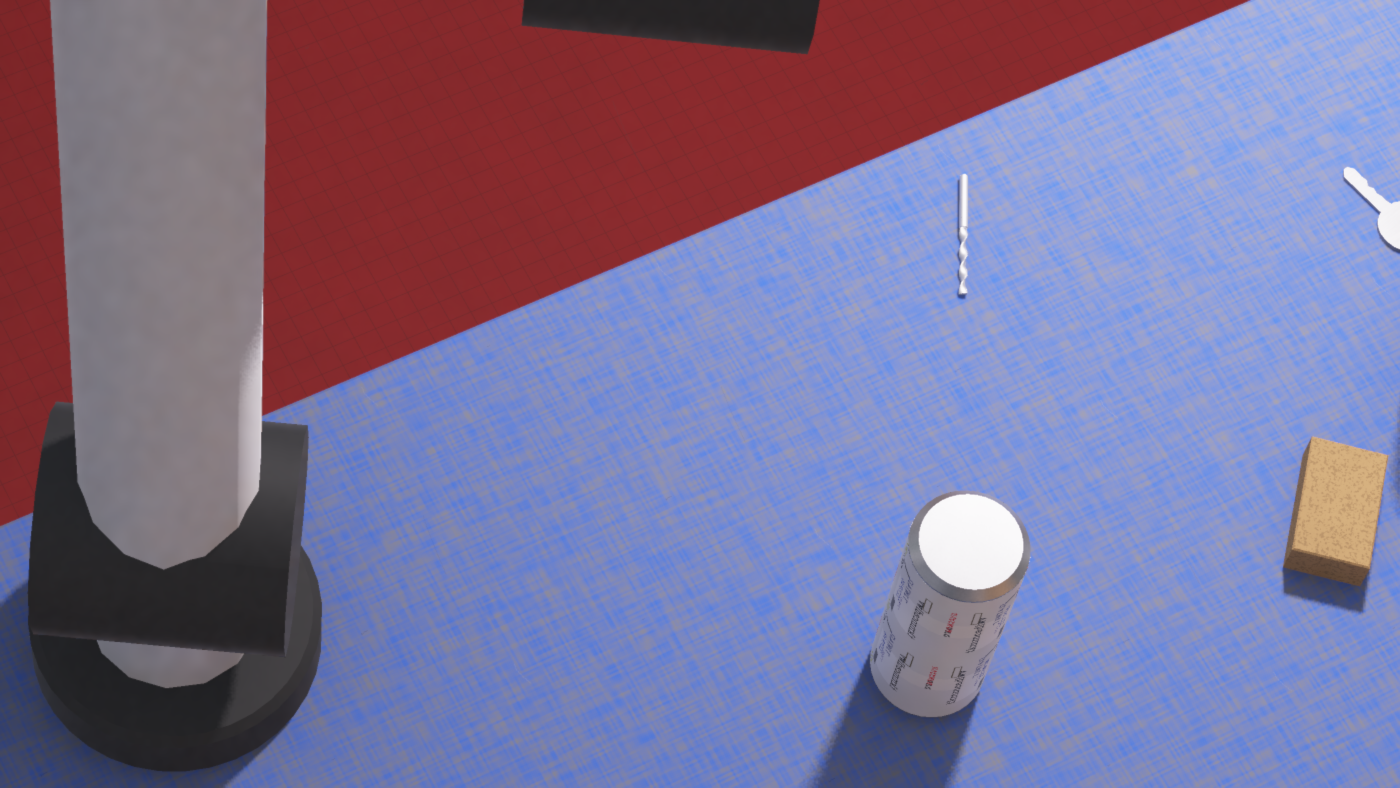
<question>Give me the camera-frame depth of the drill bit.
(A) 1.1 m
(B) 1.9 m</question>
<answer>B</answer>
